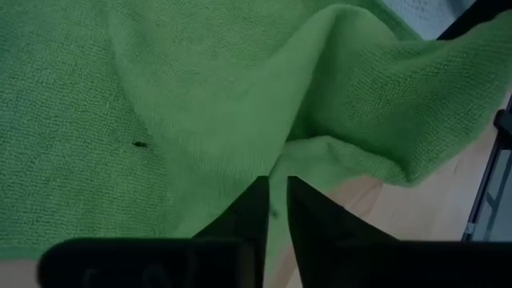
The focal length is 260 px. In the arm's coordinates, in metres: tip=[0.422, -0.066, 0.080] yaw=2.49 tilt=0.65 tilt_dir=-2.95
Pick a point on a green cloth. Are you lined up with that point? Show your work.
Green cloth: at (280, 88)
Spot straight below the gripper: (223, 187)
Offset right in the image ~ 0.031 m
Offset up in the image ~ 0.066 m
Image right, in the arm's axes = (cos(yaw), sin(yaw)) = (cos(2.49), sin(2.49)) = (-0.795, 0.606)
Image up, in the arm's axes = (-sin(yaw), cos(yaw)) = (-0.606, -0.795)
Move = offset right * image right + offset up * image up = 0.031 * (-0.795, 0.606) + 0.066 * (-0.606, -0.795) = (-0.065, -0.034) m
Target = tip + move = (0.422, -0.066) + (-0.065, -0.034) = (0.357, -0.100) m
Length of the move = sqrt((-0.065)**2 + (-0.034)**2) = 0.073 m
Lined up (within 0.02 m)? 0.073 >= 0.02, so no
